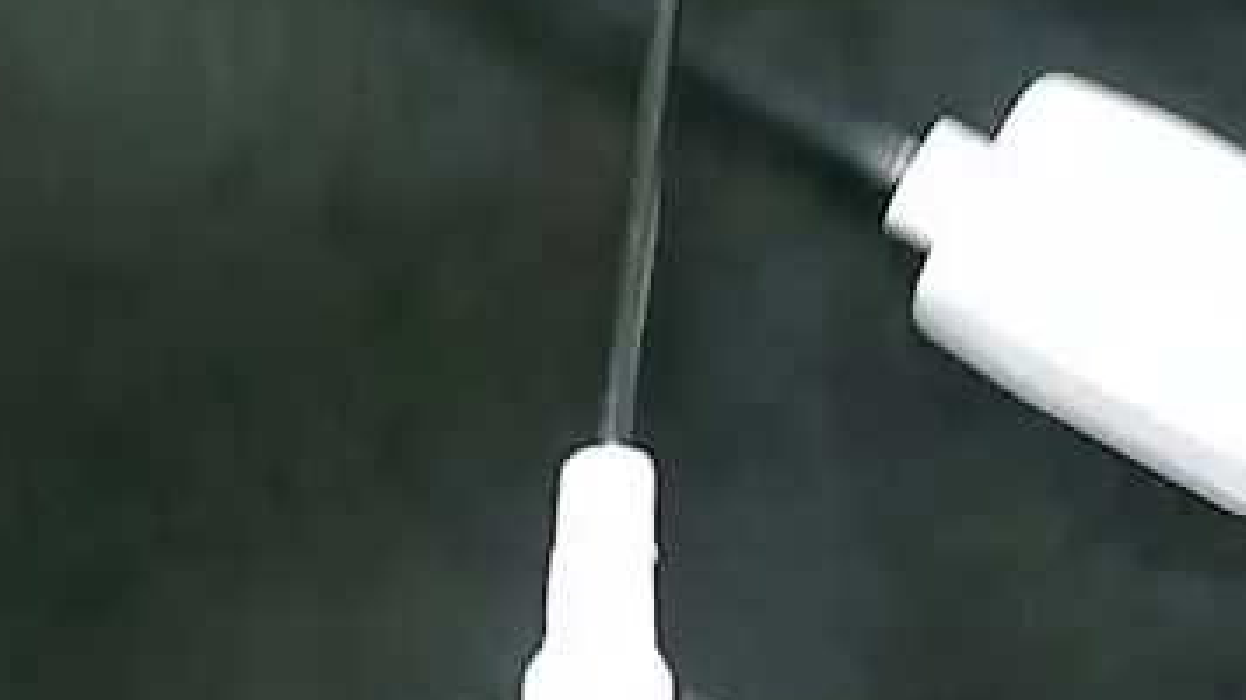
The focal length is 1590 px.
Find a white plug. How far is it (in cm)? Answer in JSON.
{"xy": [1149, 281], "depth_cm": 17.0}
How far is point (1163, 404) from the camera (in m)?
0.170
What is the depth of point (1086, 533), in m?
0.188
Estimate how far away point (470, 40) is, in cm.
19.2
